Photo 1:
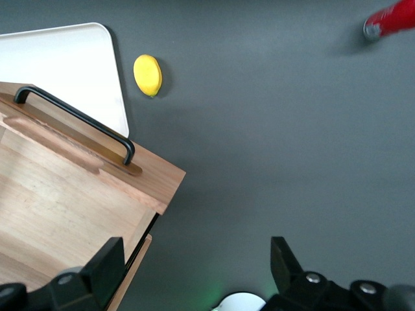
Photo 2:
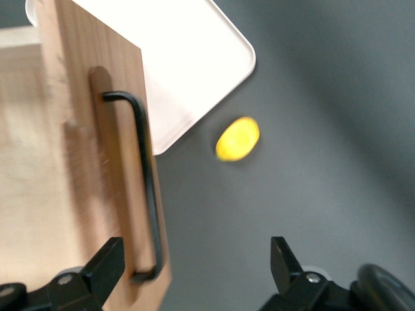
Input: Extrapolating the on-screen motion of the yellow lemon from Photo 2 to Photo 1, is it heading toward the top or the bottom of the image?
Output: the top
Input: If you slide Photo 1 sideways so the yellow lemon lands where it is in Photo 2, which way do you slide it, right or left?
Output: right
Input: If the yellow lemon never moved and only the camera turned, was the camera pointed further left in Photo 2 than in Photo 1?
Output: yes
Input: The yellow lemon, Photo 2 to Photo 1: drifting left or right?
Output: left
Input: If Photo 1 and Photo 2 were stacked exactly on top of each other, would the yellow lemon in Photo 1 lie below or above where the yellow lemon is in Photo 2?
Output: above
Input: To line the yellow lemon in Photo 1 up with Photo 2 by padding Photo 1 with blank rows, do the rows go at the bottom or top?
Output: top
